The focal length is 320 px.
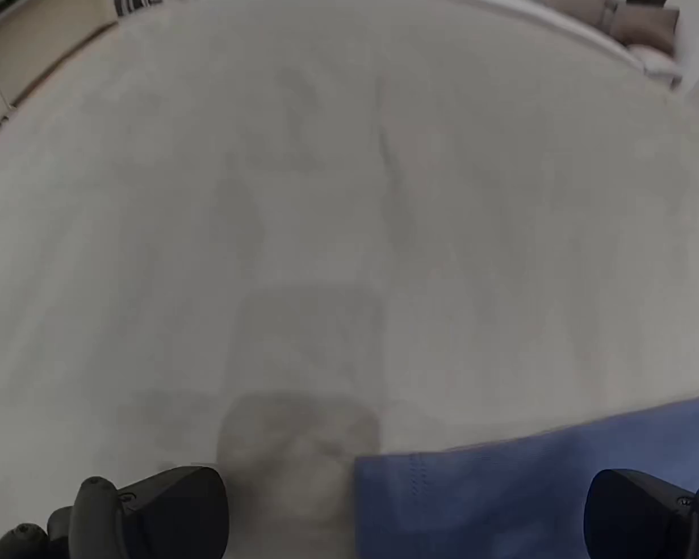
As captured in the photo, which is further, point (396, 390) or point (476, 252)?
point (476, 252)

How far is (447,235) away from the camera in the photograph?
0.396ft

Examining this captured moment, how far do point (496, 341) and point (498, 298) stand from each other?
0.02 meters

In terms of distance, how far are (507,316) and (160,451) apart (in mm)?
123

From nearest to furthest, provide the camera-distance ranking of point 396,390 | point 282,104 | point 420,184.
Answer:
1. point 396,390
2. point 420,184
3. point 282,104

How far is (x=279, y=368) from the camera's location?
9.3 centimetres

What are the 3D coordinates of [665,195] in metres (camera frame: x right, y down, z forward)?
(0.228, -0.074, 0.155)

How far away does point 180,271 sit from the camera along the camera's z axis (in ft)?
0.37

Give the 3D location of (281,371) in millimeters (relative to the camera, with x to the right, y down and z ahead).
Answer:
(-21, 27, 93)

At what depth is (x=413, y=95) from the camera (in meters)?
0.18

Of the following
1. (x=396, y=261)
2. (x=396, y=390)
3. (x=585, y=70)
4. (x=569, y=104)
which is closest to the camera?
(x=396, y=390)

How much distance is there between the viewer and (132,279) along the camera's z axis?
4.36 inches

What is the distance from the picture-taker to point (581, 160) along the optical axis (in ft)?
0.52

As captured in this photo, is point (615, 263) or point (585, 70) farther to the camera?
point (585, 70)

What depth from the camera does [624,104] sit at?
0.24 meters

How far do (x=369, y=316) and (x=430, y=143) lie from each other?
0.10 meters

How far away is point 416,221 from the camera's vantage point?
124 millimetres

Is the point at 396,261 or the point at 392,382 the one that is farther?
the point at 396,261

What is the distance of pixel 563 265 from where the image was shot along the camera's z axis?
115mm

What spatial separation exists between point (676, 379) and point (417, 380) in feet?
0.41

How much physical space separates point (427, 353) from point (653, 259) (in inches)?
5.76

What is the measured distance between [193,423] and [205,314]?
3.5cm

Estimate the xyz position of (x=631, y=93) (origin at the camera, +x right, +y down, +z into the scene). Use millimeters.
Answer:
(355, -271, 272)
